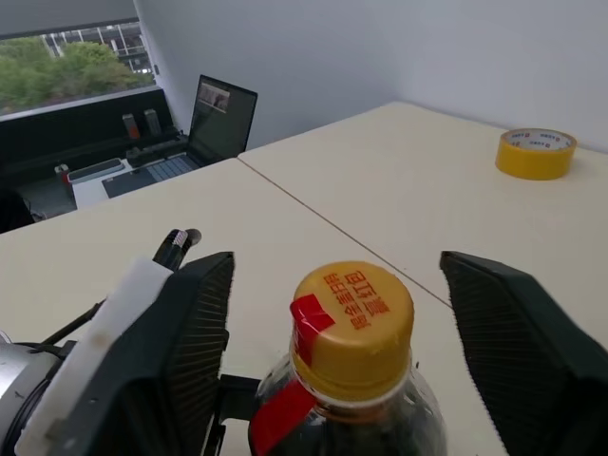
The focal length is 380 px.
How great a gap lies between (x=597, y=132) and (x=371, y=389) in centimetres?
60.2

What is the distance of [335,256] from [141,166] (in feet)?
2.317

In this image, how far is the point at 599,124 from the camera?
49.8 centimetres

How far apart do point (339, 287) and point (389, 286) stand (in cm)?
1.2

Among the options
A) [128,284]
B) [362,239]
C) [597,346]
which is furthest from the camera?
[362,239]

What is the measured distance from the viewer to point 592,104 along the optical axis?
49.8 centimetres

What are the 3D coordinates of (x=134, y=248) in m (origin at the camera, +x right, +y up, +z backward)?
(-0.185, -0.021, -0.422)

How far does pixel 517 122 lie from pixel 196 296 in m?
0.656

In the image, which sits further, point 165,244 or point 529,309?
point 165,244

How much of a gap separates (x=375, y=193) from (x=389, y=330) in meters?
0.413

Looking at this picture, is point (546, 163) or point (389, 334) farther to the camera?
point (546, 163)

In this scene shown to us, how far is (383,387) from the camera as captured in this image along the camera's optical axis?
3.21 inches

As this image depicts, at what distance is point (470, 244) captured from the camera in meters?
0.371

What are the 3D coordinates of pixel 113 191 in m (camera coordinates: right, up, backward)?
(-0.422, 0.087, -0.852)

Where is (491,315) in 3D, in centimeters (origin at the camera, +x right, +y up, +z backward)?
(4.0, -1.8, -7.7)

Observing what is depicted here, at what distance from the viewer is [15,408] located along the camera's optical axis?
0.381 ft

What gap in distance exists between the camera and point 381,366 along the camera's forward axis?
0.257ft

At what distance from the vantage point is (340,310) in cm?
7.9

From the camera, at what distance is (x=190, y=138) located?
0.930m

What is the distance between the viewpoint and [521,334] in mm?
68

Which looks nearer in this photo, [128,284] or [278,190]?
[128,284]

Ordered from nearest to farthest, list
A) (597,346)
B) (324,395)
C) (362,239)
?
(597,346) < (324,395) < (362,239)
